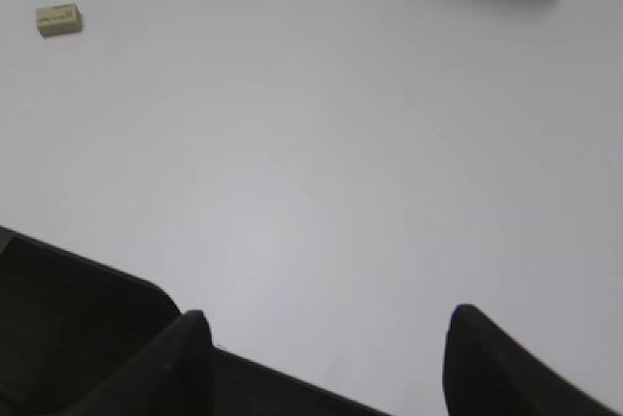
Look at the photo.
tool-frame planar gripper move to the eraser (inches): left: 8.2 / up: 2.3
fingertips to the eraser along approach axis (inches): 14.2
